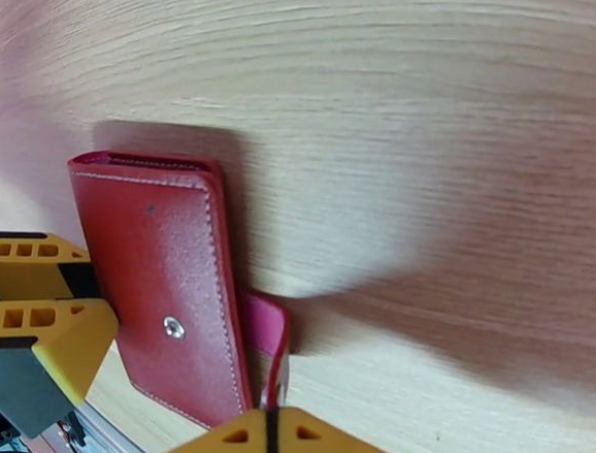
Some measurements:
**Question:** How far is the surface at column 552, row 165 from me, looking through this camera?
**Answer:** Approximately 7.1 cm.

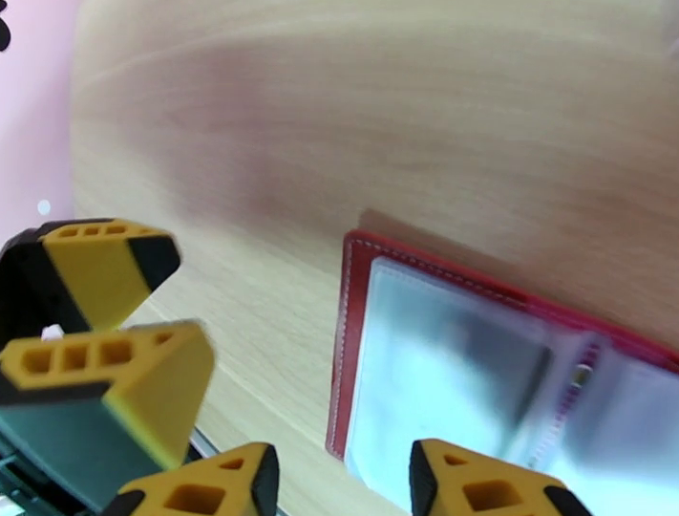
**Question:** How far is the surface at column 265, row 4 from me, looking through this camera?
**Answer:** Approximately 13.2 cm.

